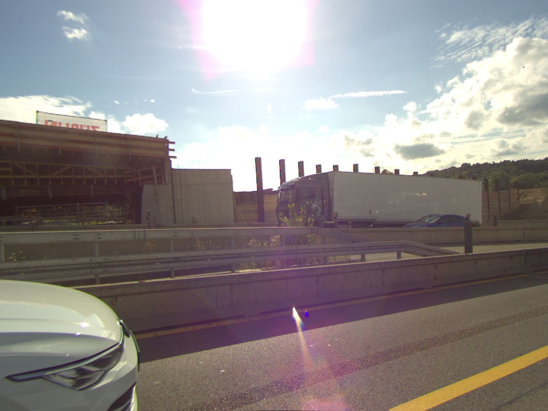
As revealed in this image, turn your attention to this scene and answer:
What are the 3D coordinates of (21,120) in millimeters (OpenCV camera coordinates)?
(-13566, -4406, 18652)

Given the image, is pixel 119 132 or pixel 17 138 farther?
pixel 119 132

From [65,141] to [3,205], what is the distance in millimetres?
14724

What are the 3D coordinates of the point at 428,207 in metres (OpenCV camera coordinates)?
(11.22, 0.15, 24.02)

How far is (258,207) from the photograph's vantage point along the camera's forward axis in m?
26.6

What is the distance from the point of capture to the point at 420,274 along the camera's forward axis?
22.4ft

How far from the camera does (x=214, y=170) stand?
83.5 ft

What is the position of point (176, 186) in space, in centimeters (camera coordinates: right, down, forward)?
(-684, -131, 2393)

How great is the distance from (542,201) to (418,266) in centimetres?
5227

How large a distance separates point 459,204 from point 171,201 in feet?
69.8

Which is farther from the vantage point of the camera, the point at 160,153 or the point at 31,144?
the point at 160,153

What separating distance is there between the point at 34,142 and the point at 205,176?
10.2 metres

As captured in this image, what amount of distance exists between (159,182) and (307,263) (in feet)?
55.6

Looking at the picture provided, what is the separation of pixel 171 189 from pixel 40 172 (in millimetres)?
8593

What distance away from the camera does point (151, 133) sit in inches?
876

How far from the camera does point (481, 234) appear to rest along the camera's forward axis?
1795 centimetres

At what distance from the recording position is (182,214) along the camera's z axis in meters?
24.1

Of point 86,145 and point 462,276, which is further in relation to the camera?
point 86,145

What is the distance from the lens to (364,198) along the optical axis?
863 inches

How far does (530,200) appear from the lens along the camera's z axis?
152 feet

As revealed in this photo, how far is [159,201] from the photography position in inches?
913

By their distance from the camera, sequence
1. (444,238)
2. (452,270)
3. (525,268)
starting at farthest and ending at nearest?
(444,238) → (525,268) → (452,270)

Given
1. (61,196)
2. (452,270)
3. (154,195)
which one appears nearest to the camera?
(452,270)
